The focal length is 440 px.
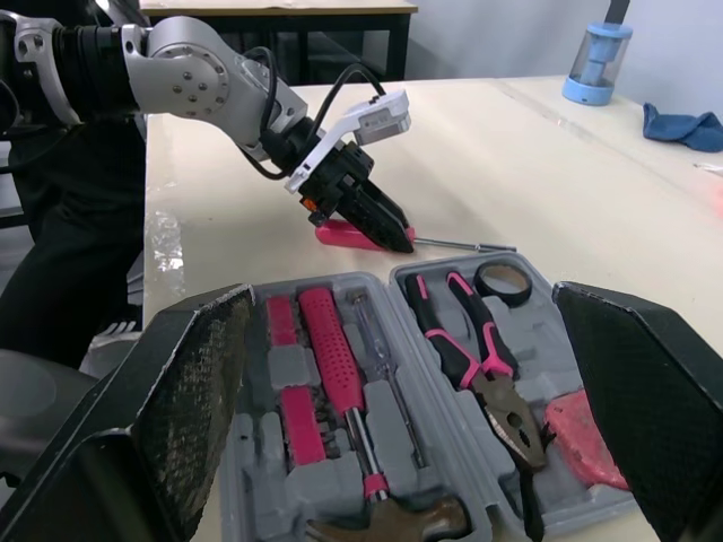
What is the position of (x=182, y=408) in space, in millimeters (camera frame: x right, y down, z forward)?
(-26, 20, 64)

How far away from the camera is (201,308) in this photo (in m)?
0.073

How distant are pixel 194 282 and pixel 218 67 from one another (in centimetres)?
15.6

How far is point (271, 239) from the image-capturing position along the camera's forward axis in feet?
1.273

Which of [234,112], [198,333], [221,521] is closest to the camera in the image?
[198,333]

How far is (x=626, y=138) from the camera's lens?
2.076 feet

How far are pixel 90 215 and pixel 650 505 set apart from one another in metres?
0.938

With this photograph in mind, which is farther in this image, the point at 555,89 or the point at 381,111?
the point at 555,89

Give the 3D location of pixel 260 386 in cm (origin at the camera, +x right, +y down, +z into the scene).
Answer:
(-5.9, 6.8, 26.1)

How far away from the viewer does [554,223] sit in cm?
44.2

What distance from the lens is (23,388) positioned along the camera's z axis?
1.103 feet

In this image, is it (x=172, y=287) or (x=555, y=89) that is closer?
(x=172, y=287)

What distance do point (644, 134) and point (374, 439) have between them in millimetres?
637

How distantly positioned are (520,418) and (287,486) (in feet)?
0.435

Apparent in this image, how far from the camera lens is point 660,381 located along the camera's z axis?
0.066 m

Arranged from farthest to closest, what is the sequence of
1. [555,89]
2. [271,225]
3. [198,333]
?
[555,89] → [271,225] → [198,333]

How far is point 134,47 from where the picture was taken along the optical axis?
0.277 m

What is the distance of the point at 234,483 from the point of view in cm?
21.4

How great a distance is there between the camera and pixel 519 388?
10.60 inches

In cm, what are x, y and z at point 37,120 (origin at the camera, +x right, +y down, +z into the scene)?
(-21.4, -10.0, 29.1)

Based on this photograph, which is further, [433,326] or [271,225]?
[271,225]

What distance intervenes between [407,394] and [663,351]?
0.665 feet

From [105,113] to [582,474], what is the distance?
36.8 centimetres
